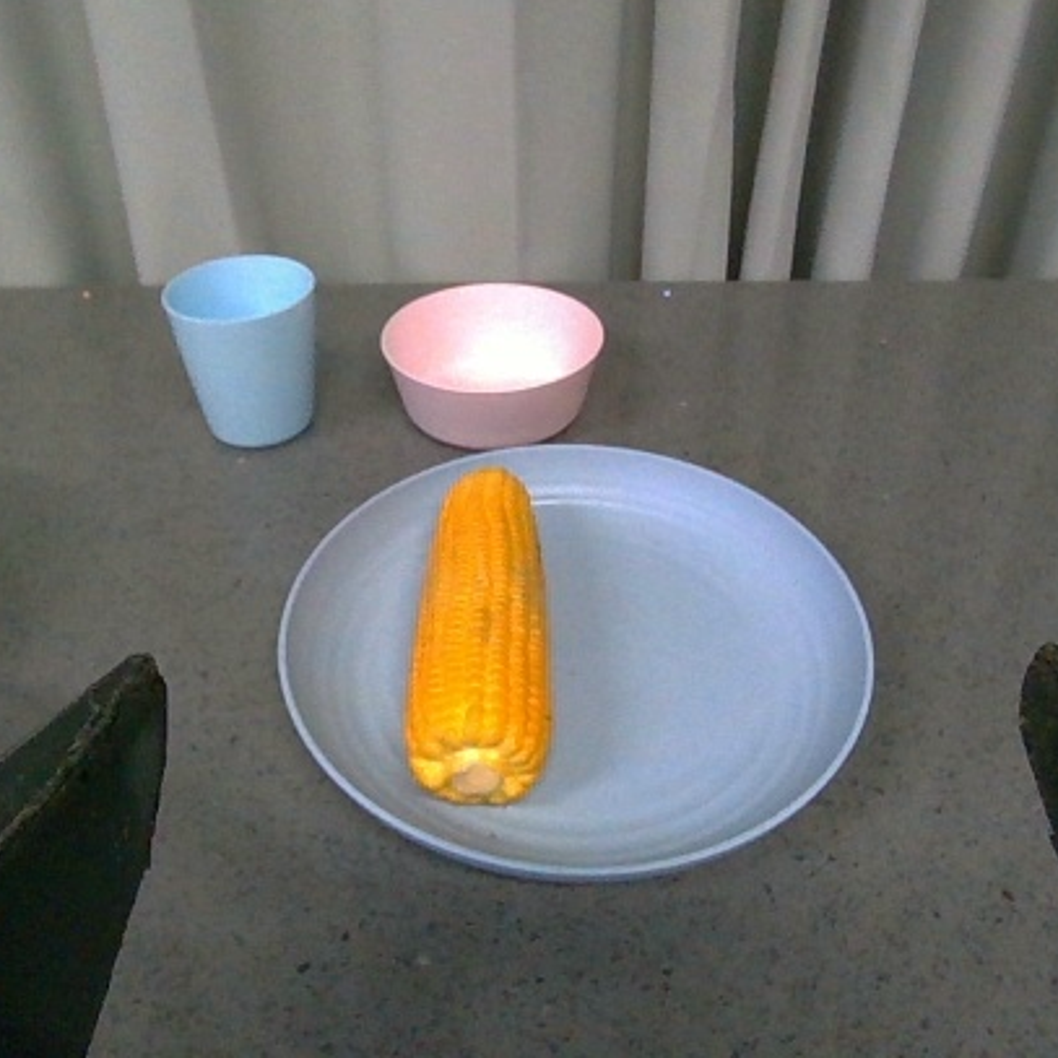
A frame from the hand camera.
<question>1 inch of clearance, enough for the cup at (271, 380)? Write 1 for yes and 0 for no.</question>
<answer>0</answer>
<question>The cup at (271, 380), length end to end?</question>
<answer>Roughly 4.0 inches.</answer>
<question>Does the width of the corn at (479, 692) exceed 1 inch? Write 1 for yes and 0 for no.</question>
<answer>1</answer>
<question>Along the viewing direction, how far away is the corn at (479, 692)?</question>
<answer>Roughly 13.5 inches.</answer>
